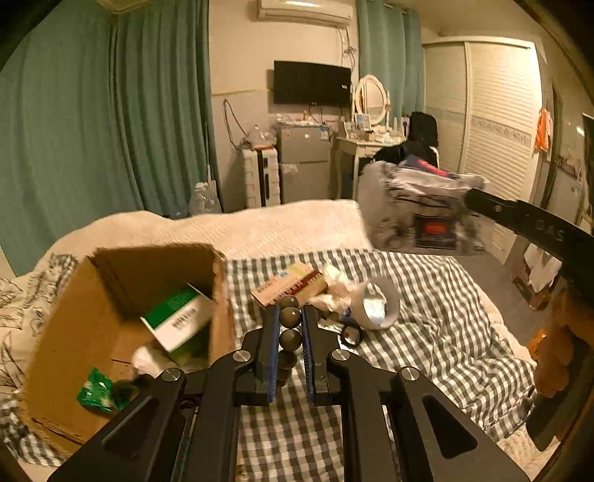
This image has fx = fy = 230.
Operator: At what distance from the camera does point (x=392, y=329) appear, in millimeters? No need to be exact.
Robot: 316
Operator: At what distance from the camera does point (x=107, y=172) appear, in millimeters? No need to be exact.
Robot: 1376
Operator: At what distance from the camera does point (x=332, y=370) appear, in millimeters? No need to be exact.
Robot: 73
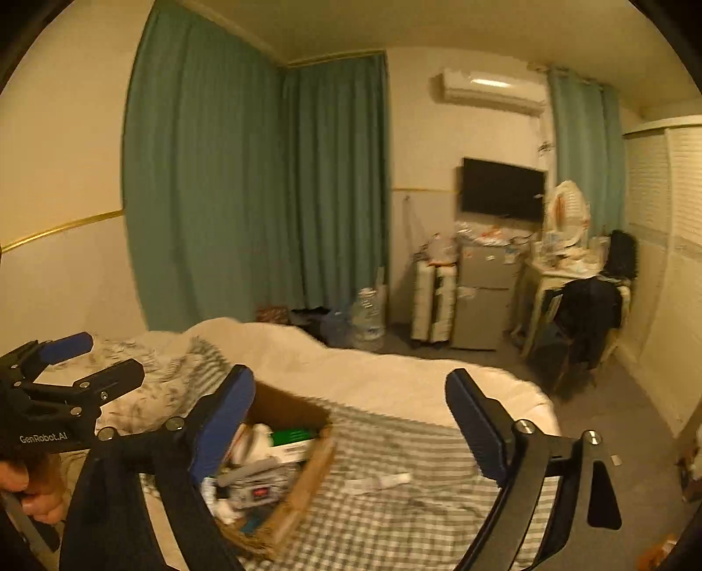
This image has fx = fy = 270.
Operator: At what distance from the camera does point (x=362, y=228) appear, in millimeters? No need to be exact.
Robot: 2226
Operator: At what distance from the camera does point (x=497, y=120) appear, in millimeters? No need to be exact.
Robot: 1587
Operator: At what distance from the camera does point (x=466, y=92) appear, in millimeters? No need to be exact.
Robot: 1474
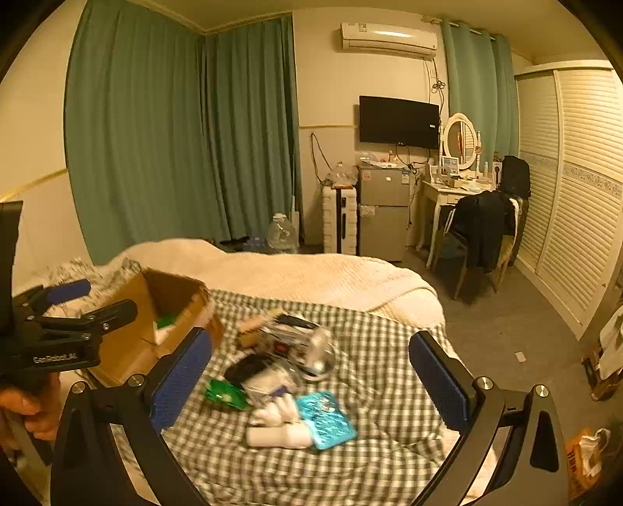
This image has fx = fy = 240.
Operator: At what distance from the camera does point (x=340, y=82) appear, in millimeters? No need to be exact.
Robot: 1675
Operator: At what distance from the camera does point (x=191, y=203) appear, in millimeters? No need to be exact.
Robot: 1936
Operator: At what distance from the camera does point (x=351, y=129) appear, in millimeters? No need to be exact.
Robot: 1872
